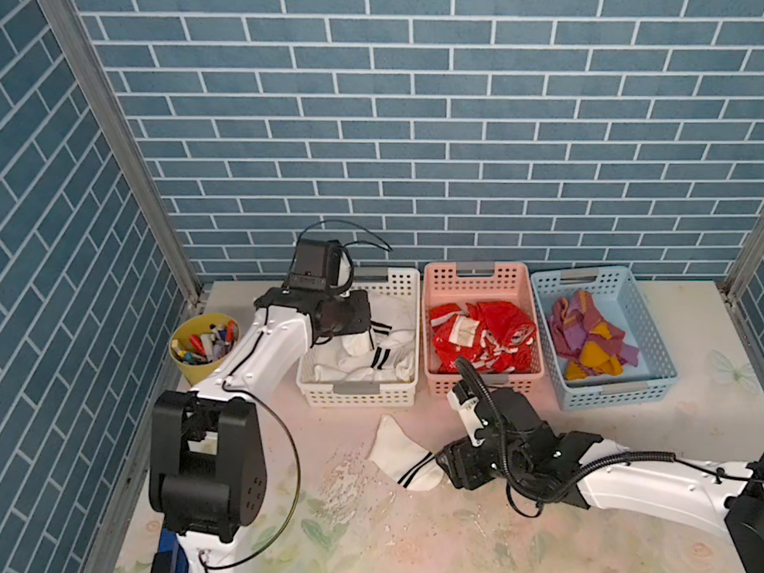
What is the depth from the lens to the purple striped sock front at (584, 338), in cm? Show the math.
Edges: (558, 299), (610, 378)
Actual size ≈ 17.8 cm
Size in pixels = √((610 − 558)² + (378 − 299)²) = 95 px
Focal length ≈ 570 px
Distance = focal length × actual size / size in pixels = 570 × 17.8 / 95 = 106.8 cm
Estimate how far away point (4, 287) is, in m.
0.73
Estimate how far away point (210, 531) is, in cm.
55.8
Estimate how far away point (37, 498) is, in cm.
79.2
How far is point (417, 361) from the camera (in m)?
1.01
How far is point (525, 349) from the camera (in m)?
1.07
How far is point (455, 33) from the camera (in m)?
0.86
